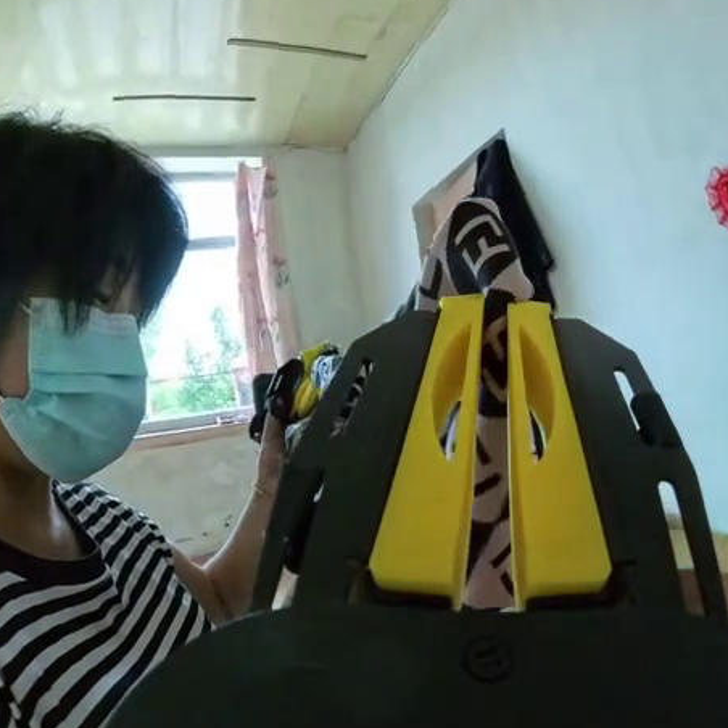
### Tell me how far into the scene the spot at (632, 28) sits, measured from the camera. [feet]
4.1

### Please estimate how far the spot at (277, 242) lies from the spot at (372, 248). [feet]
3.1

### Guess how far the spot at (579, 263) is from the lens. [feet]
6.0

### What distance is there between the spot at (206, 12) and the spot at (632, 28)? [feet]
8.4

